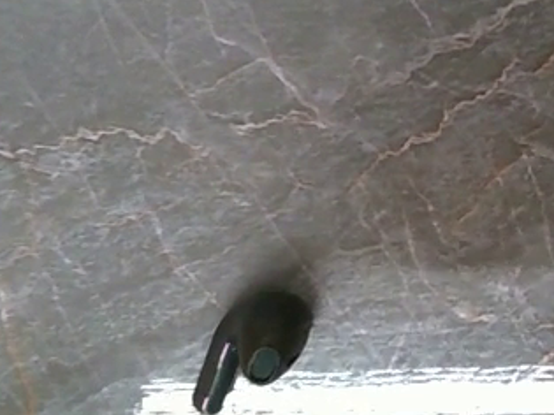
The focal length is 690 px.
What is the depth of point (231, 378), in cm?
12.5
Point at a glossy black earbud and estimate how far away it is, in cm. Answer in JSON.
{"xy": [259, 338], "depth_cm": 11.6}
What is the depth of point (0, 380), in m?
0.14
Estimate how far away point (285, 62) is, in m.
0.11
